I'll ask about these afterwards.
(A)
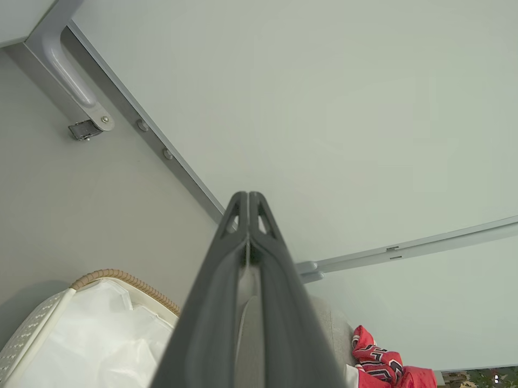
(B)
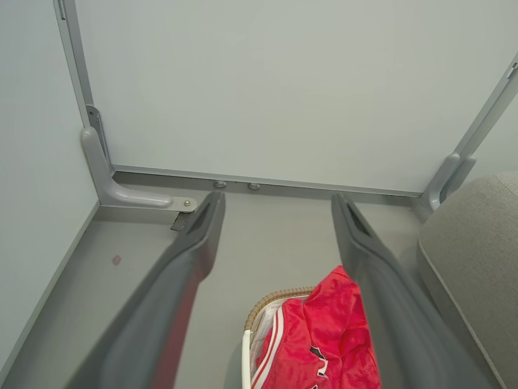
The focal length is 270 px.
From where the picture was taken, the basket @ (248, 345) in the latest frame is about 0.347 m away.
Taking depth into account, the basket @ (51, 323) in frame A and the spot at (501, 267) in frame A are 1.142 m apart.
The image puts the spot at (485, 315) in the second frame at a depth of 0.427 m.
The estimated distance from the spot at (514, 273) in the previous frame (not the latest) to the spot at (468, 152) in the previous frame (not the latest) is 0.539 m.
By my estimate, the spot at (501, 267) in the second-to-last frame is 0.841 m from the camera.
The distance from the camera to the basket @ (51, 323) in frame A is 0.275 m.
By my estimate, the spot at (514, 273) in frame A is 0.848 m from the camera.
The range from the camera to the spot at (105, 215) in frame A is 0.546 m.
